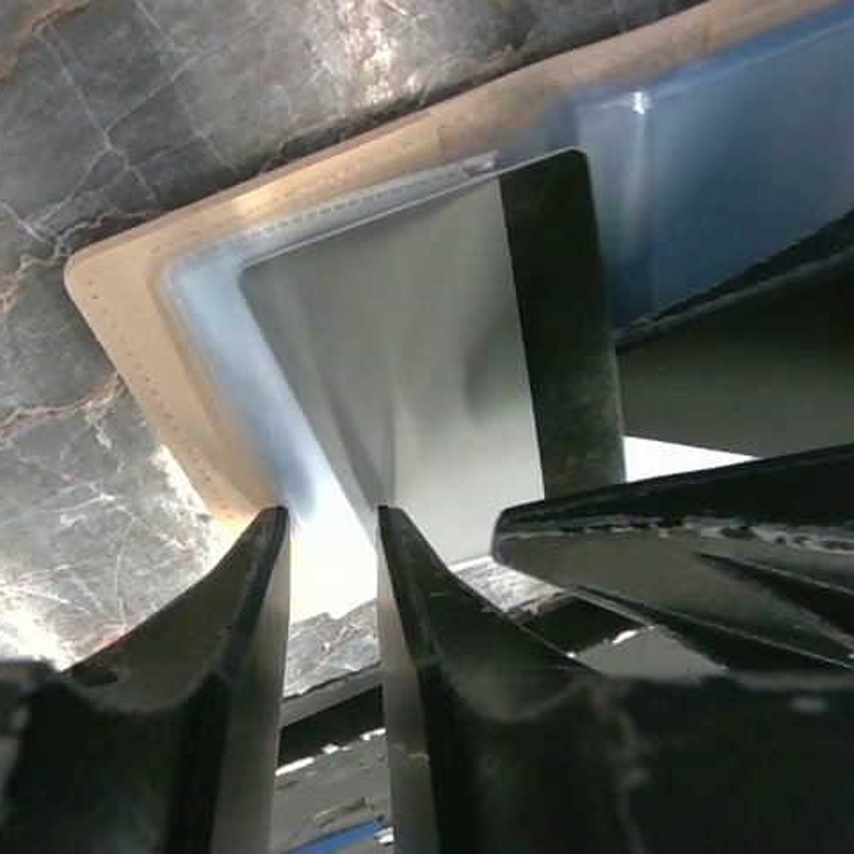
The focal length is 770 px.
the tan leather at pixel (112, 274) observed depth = 12 centimetres
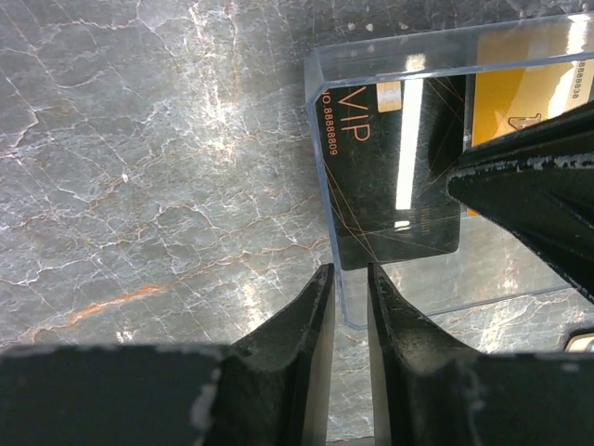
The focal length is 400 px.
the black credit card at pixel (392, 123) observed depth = 14 centimetres
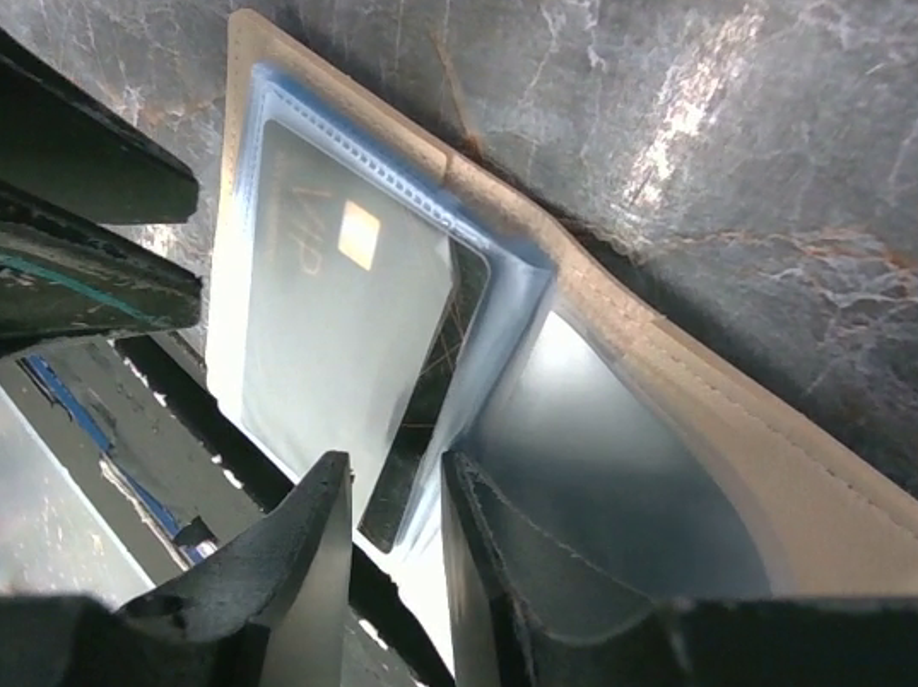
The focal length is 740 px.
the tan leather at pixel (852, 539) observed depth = 10 centimetres
